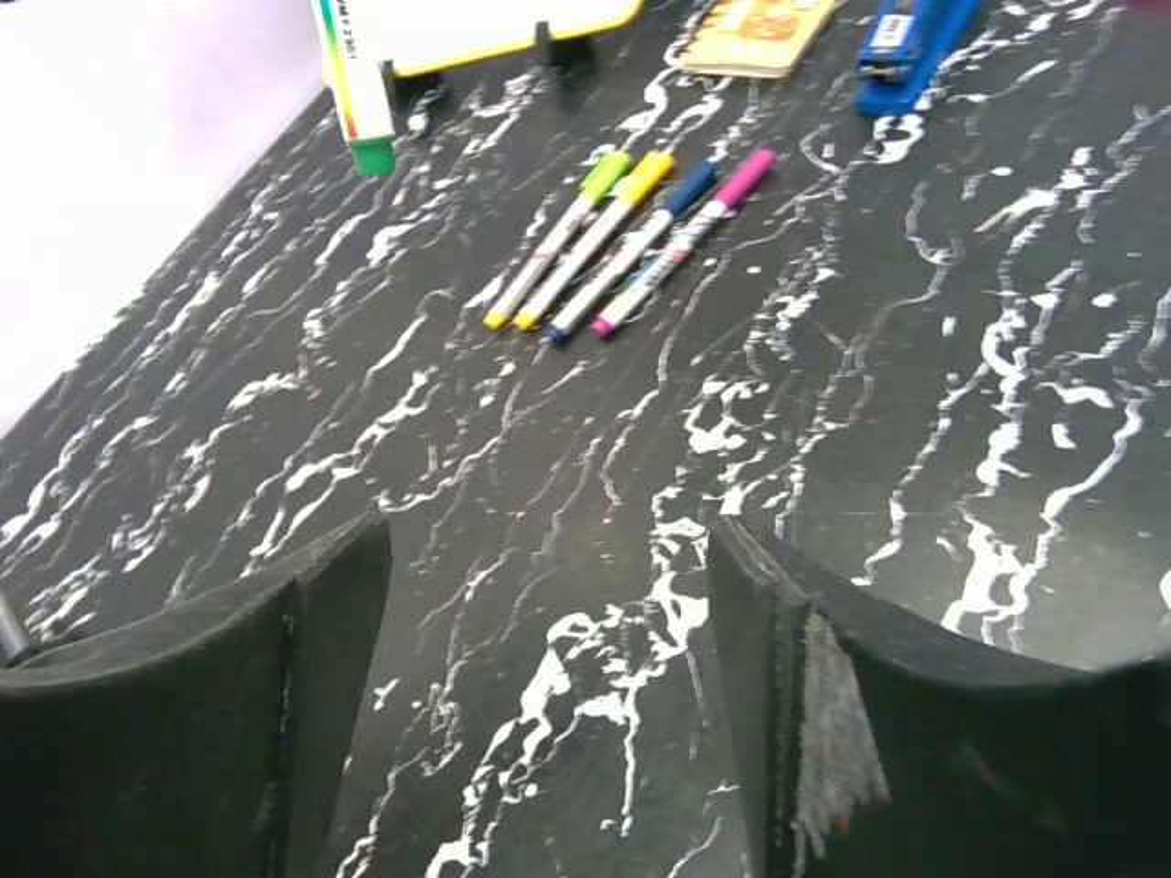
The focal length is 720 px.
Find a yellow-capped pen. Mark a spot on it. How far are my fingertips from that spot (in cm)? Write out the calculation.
Where the fingertips would meet: pixel (547, 527), depth ~ 14.9 cm
Yellow-capped pen: pixel (632, 191), depth ~ 43.5 cm
Ahead = object depth - fingertip depth = 43.5 - 14.9 = 28.6 cm
Right of the fingertips ~ 3.6 cm
Down from the fingertips ~ -17.1 cm
Straight-line distance = sqrt(ahead**2 + right**2 + down**2) = sqrt(28.6**2 + 3.6**2 + (-17.1)**2) = 33.5 cm
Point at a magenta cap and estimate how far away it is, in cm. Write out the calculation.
Pixel: (762, 160)
Edge pixels: (723, 201), (772, 152)
Size in pixels = sqrt((772 - 723)**2 + (201 - 152)**2) = 69 px
True size ~ 4.0 cm
Depth = focal length * true size / size in pixels = 720 * 4.0 / 69 = 41.7 cm
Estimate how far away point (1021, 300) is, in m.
0.311
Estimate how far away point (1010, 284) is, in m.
0.317
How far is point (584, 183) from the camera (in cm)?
45.1
